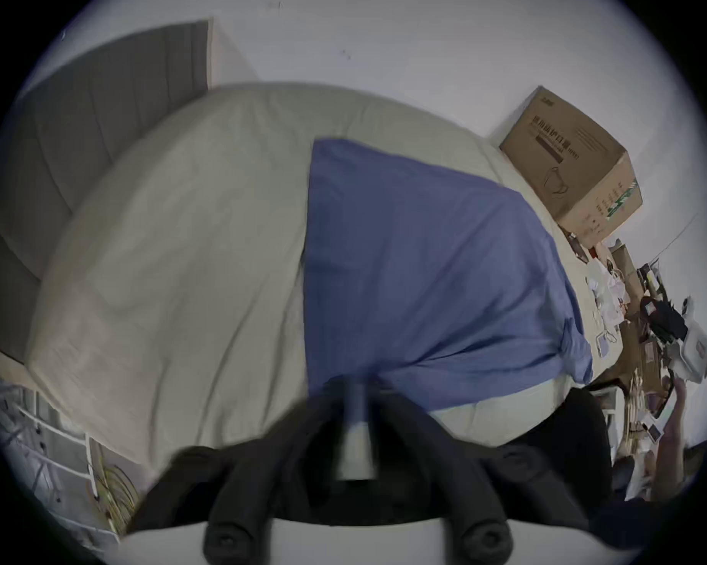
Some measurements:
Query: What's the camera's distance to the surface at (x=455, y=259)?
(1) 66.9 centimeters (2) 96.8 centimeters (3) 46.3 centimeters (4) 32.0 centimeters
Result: 4
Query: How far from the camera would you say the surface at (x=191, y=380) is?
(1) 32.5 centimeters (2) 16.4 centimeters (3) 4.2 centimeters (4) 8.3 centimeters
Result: 2
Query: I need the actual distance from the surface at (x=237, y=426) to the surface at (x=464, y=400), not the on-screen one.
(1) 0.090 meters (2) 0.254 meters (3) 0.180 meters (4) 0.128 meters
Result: 2
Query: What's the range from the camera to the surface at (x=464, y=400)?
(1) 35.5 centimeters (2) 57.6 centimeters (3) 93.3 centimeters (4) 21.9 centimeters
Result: 4
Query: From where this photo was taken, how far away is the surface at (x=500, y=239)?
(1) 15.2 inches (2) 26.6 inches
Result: 1
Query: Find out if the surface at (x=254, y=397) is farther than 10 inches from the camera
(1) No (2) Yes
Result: 1
